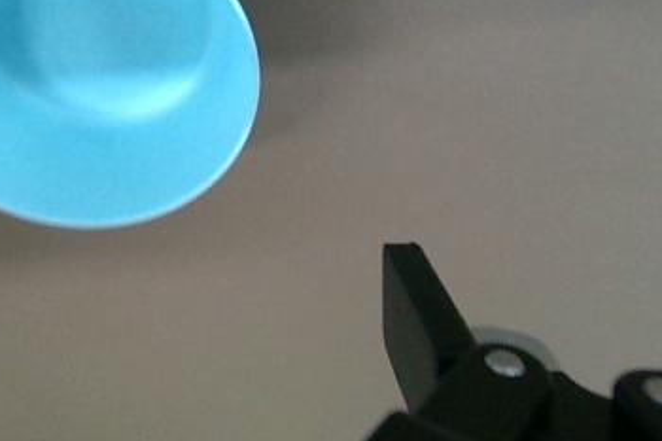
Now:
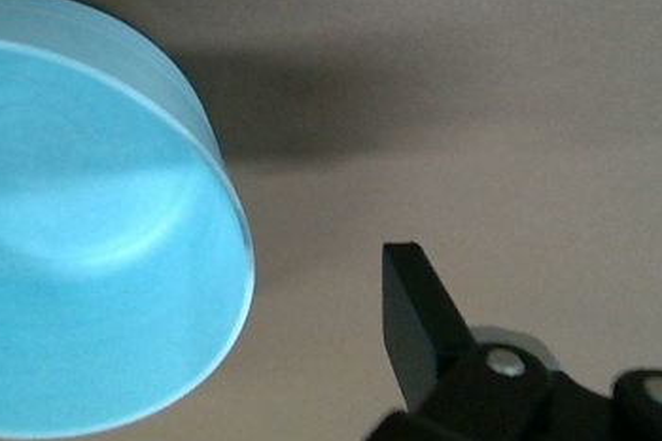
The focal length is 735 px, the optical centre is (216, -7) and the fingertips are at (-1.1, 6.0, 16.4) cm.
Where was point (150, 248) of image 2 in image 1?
[180, 98]
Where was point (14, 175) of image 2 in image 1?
[79, 40]
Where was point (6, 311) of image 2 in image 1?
[73, 148]
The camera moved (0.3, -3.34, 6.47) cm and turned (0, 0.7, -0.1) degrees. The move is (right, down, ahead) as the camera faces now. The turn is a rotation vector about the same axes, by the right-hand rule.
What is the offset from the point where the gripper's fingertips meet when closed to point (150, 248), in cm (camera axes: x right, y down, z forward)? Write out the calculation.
Match in image 1: (180, 98)
Lens distortion: small
Without the rotation = (180, 98) rotated by (0, -0.7, 0.1) degrees = (171, 98)
Parallax in y = 98 - 248 = -150 px
Pixels from centre = 98 - (-7) = 105 px
Depth = (focal length * move down - pixels from centre * move ahead) / parallax = (735 * (-3.34) - 105 * 6.47) / (-150) = (-2454.9 - 679.35) / (-150) = -3134.25 / (-150) = 20.9 cm
Right of the camera = (x - centre x) * depth / focal length = (150 - 216) * 20.9 / 735 = -1.9 cm
Down from the camera = (y - centre y) * depth / focal length = (248 - (-7)) * 20.9 / 735 = 7.3 cm
Offset = (right, down, depth) - fingertips = (-1.9, 7.3, 20.9) - (-1.1, 6.0, 16.4) = (-0.8, 1.3, 4.5) cm
Between the fingers? no
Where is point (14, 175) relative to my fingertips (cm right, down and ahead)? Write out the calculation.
Match in image 1: (79, 40)
Lens distortion: small
Without the rotation = (79, 40) rotated by (0, -0.7, 0.1) degrees = (70, 40)
Parallax in y = 40 - 175 = -135 px
Pixels from centre = 40 - (-7) = 47 px
Depth = (focal length * move down - pixels from centre * move ahead) / parallax = (735 * (-3.34) - 47 * 6.47) / (-135) = (-2454.9 - 304.09) / (-135) = -2758.99 / (-135) = 20.4 cm
Right of the camera = (x - centre x) * depth / focal length = (14 - 216) * 20.4 / 735 = -5.6 cm
Down from the camera = (y - centre y) * depth / focal length = (175 - (-7)) * 20.4 / 735 = 5.1 cm
Offset = (right, down, depth) - fingertips = (-5.6, 5.1, 20.4) - (-1.1, 6.0, 16.4) = (-4.5, -0.9, 4.0) cm
Between the fingers? no
